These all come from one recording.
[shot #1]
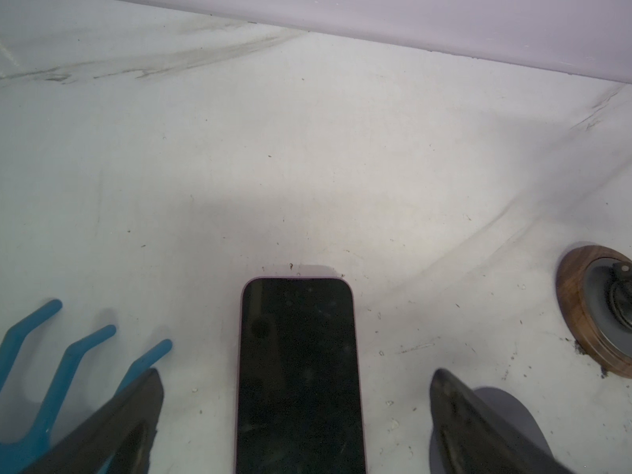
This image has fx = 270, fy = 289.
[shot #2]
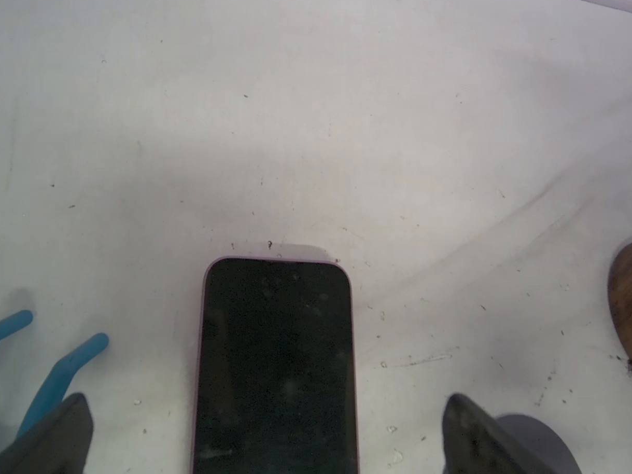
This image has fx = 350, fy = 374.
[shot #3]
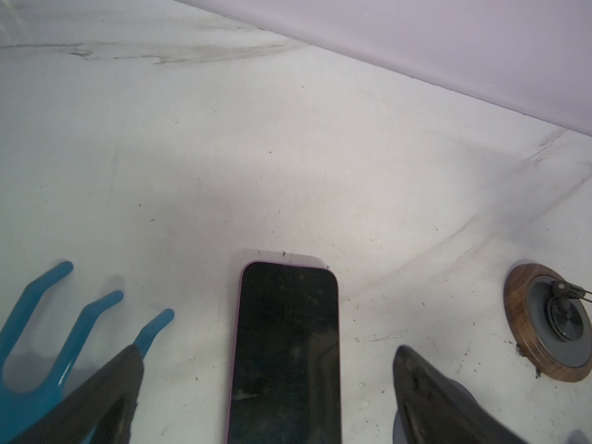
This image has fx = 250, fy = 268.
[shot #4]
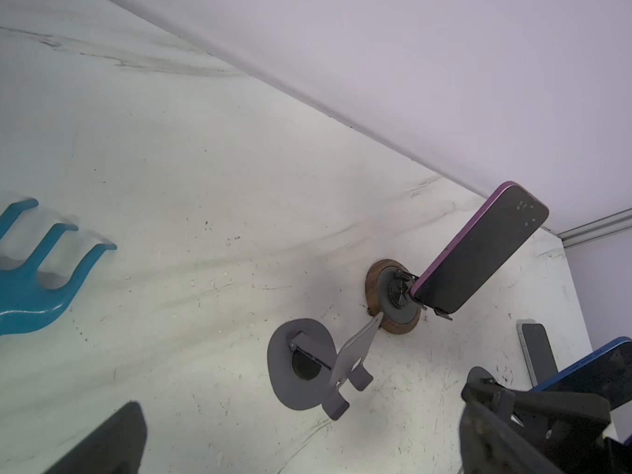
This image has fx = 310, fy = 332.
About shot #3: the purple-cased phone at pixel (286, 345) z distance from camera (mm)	163
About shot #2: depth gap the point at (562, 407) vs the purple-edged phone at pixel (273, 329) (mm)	48
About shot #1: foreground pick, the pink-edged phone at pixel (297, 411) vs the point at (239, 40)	pink-edged phone at pixel (297, 411)
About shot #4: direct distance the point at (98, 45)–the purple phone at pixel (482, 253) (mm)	453
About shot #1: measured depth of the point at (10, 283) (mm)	143
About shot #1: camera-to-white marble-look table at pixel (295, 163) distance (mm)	208
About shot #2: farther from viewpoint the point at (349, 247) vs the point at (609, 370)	point at (609, 370)
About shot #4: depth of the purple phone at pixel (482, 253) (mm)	332
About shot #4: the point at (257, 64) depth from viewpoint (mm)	450
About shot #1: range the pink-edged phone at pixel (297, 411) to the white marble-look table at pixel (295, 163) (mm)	156
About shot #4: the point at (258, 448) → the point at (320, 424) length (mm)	67
